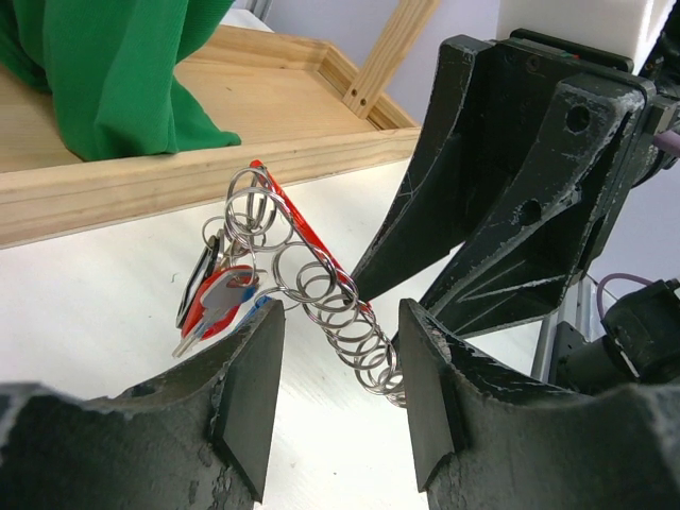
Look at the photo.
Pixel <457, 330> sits 17.6 centimetres from the camera.
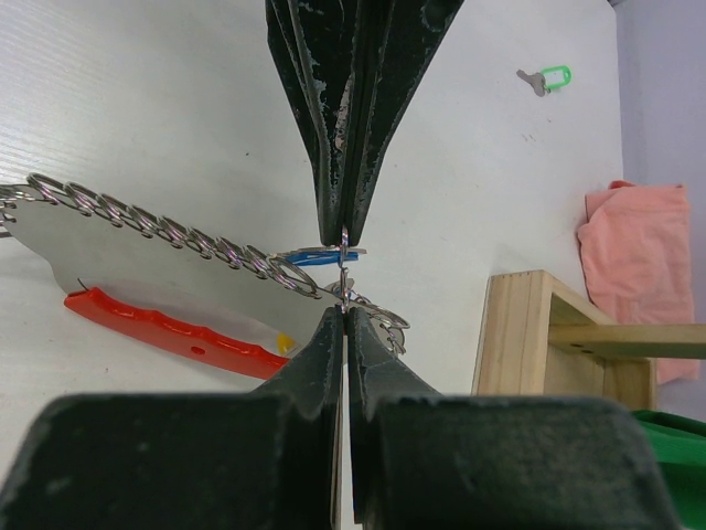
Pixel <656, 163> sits 59.1 centimetres from the camera.
